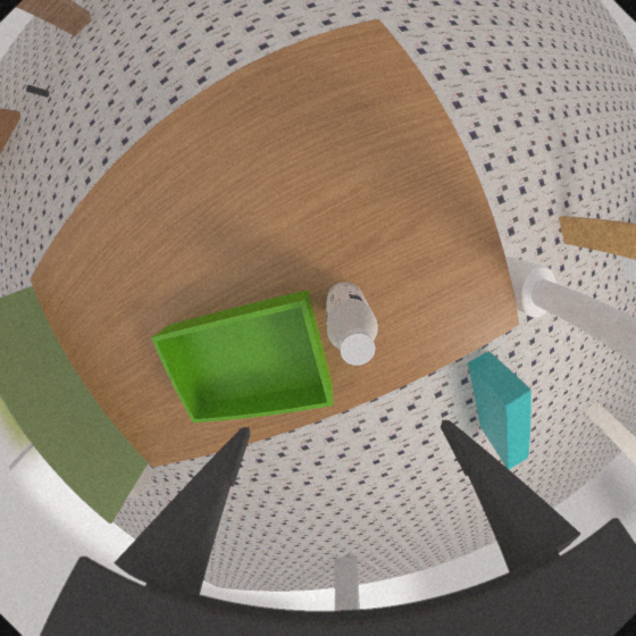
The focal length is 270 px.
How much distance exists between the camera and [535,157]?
95.1cm

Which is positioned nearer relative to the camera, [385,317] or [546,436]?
[385,317]

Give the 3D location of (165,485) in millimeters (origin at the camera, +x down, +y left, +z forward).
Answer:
(1526, 1392, 1852)

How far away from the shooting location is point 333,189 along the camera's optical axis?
0.328m

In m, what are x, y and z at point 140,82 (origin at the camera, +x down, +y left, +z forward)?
(-1.320, 0.996, 0.855)

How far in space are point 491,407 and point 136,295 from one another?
1.529 meters

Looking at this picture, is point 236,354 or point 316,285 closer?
point 316,285

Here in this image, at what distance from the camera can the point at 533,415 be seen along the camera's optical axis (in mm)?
1502

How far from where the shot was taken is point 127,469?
20.04 inches

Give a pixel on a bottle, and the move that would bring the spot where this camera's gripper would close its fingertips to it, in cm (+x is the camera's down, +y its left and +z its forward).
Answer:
(351, 323), offset (-4.9, -1.6, 12.5)

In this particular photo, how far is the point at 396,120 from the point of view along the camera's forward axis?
0.291 m

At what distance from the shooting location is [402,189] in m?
0.325

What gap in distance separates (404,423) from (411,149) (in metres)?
1.526

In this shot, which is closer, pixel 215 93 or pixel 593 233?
pixel 215 93

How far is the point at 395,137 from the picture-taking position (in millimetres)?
300

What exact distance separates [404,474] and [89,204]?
215.6 centimetres

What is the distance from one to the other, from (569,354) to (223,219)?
2221mm

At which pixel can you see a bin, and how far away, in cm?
(248, 360), 41.1 cm

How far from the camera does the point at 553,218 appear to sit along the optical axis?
3.463ft
